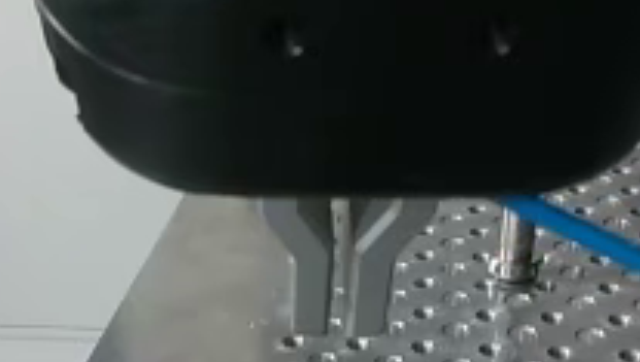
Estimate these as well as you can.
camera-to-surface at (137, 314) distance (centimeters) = 30.7
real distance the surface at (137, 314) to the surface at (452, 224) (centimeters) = 12.8
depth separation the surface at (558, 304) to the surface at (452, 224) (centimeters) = 5.7
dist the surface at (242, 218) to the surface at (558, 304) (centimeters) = 12.9
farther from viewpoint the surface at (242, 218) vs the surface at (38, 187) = surface at (38, 187)
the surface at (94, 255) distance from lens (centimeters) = 143.6
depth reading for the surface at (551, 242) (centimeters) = 34.7
